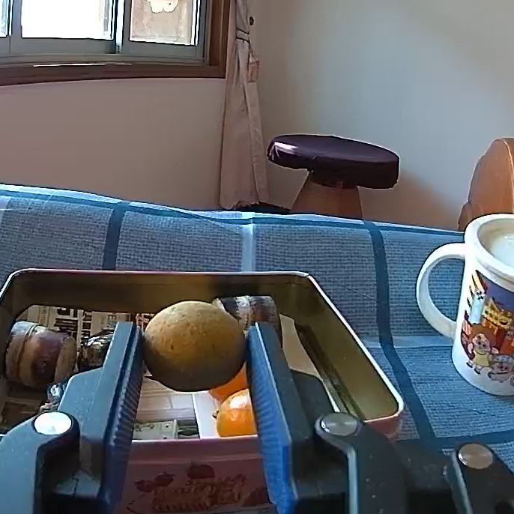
I need the width of the yellow-brown round fruit at pixel (195, 348).
Answer:
26 millimeters
